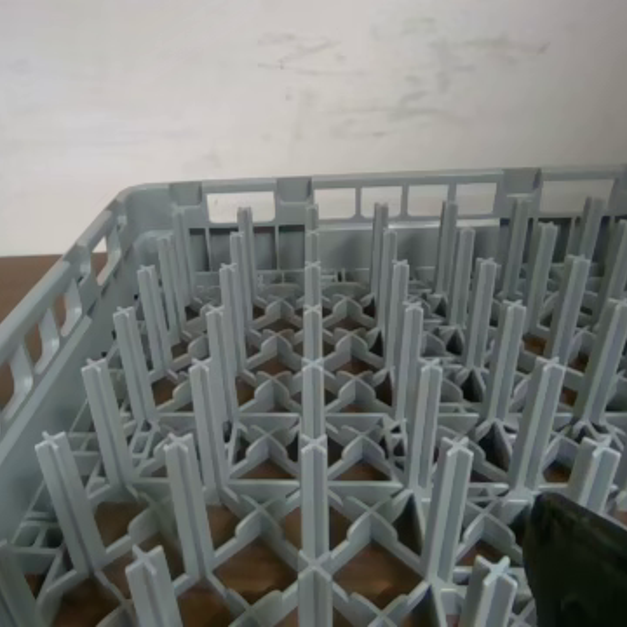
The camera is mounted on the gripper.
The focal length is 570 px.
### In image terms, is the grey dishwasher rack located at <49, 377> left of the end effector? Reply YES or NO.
YES

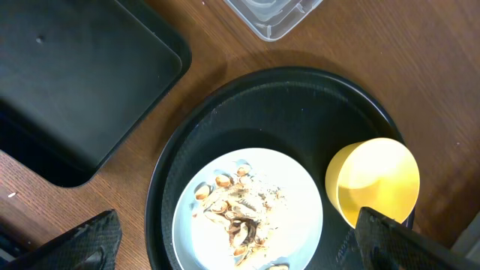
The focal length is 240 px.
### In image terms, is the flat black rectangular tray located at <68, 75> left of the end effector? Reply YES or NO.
YES

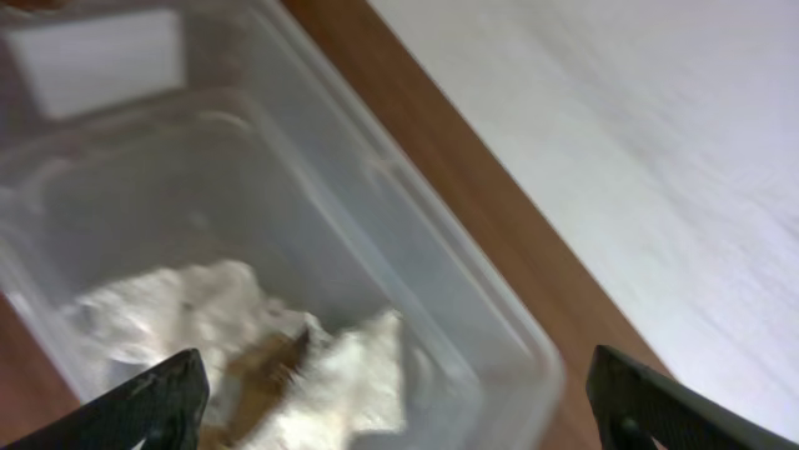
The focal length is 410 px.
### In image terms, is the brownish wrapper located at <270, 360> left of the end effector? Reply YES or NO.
YES

